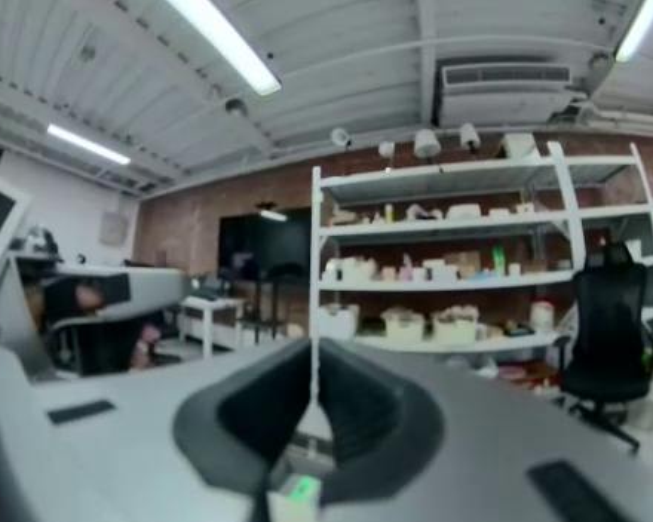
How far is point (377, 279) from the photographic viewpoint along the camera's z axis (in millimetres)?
1705

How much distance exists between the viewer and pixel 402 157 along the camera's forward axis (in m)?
2.230

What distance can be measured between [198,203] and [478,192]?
388.1cm

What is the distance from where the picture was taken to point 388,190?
192.6 cm

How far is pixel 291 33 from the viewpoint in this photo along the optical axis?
3.899ft

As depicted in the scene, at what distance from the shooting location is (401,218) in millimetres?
2143

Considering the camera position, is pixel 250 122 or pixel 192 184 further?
pixel 192 184

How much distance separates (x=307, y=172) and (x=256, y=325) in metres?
1.864

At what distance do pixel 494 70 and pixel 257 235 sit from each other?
267.0 centimetres

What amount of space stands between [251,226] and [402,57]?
2.193 metres

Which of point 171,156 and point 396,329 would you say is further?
point 171,156

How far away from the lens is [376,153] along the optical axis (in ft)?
7.676

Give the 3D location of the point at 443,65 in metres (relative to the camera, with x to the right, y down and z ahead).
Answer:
(1.080, -1.692, 1.422)

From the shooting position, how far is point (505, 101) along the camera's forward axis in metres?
1.423

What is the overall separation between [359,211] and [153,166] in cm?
342.7

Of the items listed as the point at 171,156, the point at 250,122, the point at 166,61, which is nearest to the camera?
the point at 166,61

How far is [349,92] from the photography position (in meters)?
1.895

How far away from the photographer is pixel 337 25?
113.9 centimetres

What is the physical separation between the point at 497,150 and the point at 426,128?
84.6 cm

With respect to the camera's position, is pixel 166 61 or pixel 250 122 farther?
pixel 250 122

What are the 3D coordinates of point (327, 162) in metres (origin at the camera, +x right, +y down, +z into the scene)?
(0.017, -1.194, 2.534)

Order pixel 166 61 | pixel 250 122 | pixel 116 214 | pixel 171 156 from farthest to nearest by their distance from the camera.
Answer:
pixel 116 214 > pixel 171 156 > pixel 250 122 > pixel 166 61

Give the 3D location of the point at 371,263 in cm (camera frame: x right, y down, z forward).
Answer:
(35.6, 2.0, 175.0)
